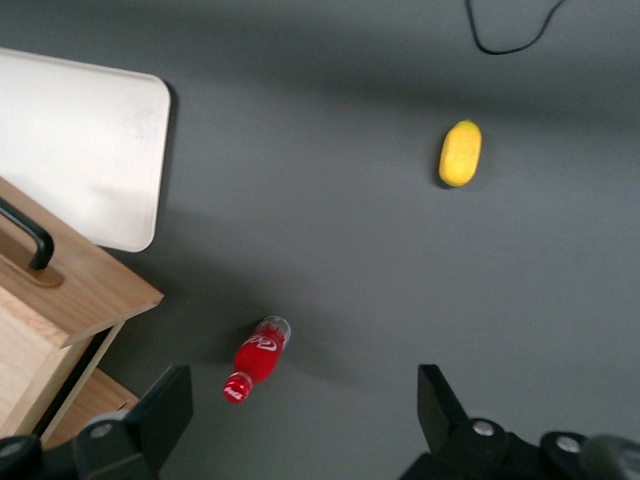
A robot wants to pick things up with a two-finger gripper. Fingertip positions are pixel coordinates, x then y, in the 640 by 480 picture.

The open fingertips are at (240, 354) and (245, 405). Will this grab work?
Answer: Yes

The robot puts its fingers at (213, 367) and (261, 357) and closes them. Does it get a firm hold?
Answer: No

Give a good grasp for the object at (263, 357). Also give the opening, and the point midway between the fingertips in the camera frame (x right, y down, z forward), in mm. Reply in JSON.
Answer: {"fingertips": [[221, 367], [260, 395]], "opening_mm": 56, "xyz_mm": [-98, 166, 451]}

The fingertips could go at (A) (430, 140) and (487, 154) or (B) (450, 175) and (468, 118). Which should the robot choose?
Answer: A

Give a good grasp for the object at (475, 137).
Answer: [[433, 150], [481, 158]]

